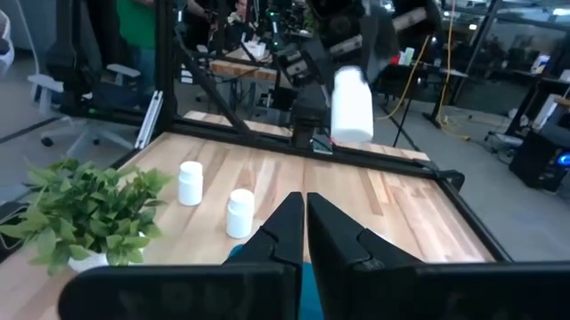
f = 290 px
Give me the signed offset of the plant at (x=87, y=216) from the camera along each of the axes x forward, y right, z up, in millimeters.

(304, -207, -62)

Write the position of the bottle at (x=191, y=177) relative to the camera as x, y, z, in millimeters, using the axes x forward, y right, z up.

(487, -154, -33)

